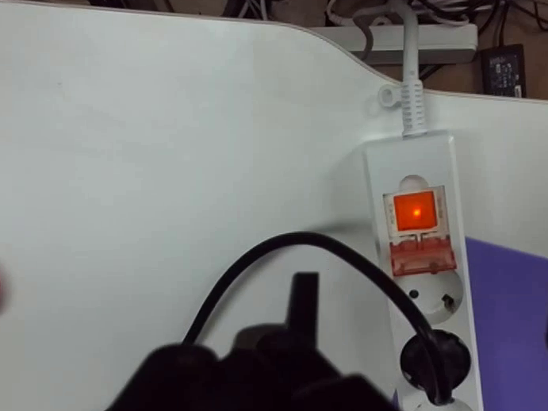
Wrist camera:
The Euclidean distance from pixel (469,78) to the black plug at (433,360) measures 33.6 inches.
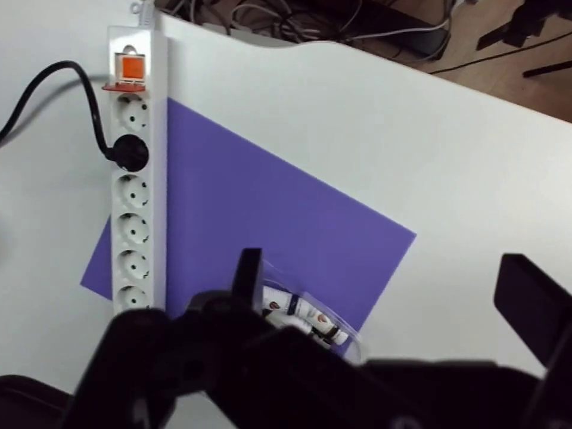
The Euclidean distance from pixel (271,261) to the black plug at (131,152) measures 7.8 inches.
